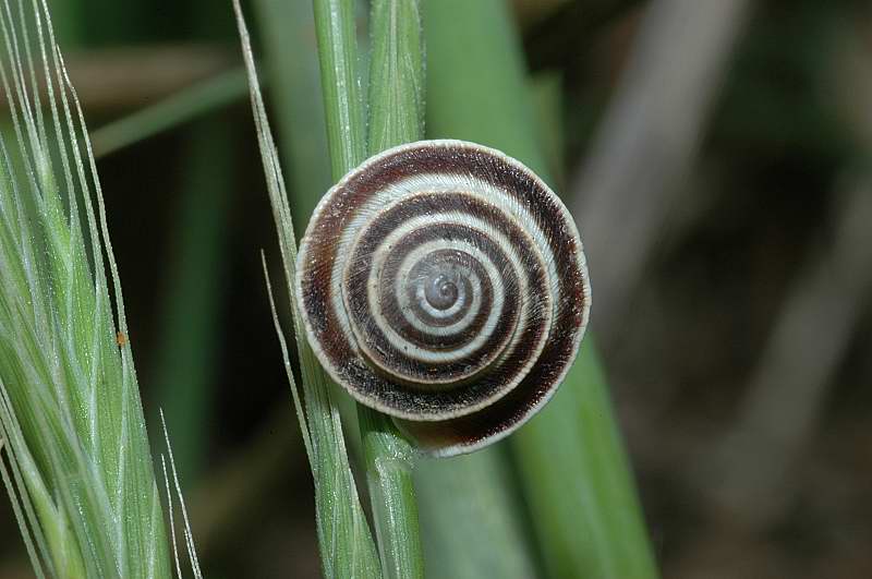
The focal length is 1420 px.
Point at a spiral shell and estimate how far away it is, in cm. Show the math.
Location: (445, 291)
Endpoints: (384, 152), (506, 433)
Apparent span = √((506 - 384)² + (433 - 152)²) = 306 px
Physical span ≈ 1.2 cm
Depth = focal length · physical span / apparent span = 1420 · 1.2 / 306 = 5.6 cm
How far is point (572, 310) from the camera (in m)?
0.06
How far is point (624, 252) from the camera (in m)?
0.08
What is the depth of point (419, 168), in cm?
5.5
